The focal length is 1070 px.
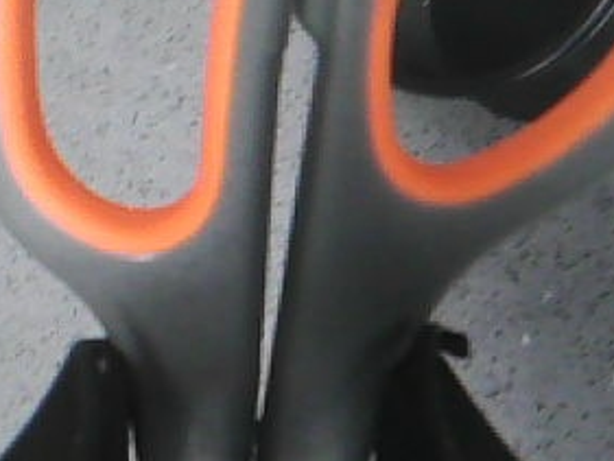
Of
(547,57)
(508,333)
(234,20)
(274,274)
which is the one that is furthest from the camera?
(274,274)

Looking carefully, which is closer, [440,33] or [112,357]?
[112,357]

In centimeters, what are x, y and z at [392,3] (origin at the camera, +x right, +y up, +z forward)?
(0.9, 2.3, 10.8)

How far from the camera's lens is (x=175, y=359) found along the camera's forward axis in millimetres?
113

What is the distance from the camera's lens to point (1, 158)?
112 mm

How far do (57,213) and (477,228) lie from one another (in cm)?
4.4

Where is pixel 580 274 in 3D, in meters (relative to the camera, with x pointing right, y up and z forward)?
(0.085, -0.013, 0.345)

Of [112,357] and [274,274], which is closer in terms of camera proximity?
[112,357]

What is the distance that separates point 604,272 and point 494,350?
4.3 centimetres

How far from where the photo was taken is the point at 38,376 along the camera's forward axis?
1.445 feet

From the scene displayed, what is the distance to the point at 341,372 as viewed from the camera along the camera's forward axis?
0.379ft

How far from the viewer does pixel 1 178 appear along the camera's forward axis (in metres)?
0.113

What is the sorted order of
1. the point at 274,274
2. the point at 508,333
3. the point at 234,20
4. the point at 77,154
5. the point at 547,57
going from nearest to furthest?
the point at 234,20
the point at 547,57
the point at 508,333
the point at 274,274
the point at 77,154

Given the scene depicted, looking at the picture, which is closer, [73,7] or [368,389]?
[368,389]

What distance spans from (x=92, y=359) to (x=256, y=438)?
0.022 metres

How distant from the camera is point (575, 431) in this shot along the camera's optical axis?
0.345m

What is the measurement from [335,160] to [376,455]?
0.030m

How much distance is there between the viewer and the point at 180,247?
0.370ft

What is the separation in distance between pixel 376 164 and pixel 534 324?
25.0cm

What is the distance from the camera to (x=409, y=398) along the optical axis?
0.103 meters

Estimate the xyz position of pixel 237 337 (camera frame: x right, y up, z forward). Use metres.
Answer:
(-0.007, -0.011, 0.115)

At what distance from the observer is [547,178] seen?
4.54 inches
